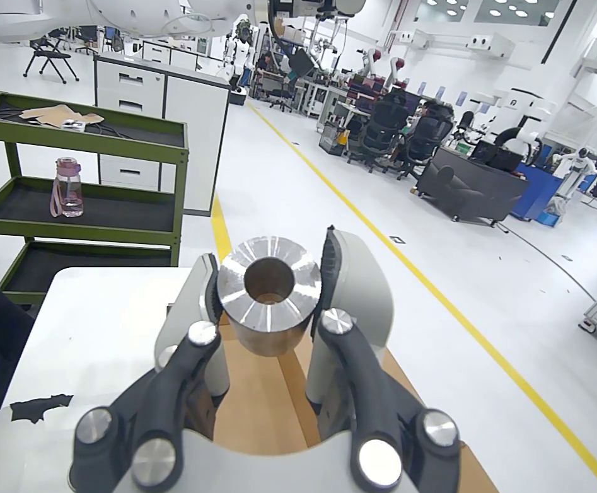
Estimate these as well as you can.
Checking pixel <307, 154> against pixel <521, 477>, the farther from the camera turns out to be pixel <307, 154>.
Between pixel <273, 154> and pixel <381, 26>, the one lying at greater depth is pixel <381, 26>.
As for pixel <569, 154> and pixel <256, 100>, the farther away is pixel <256, 100>.
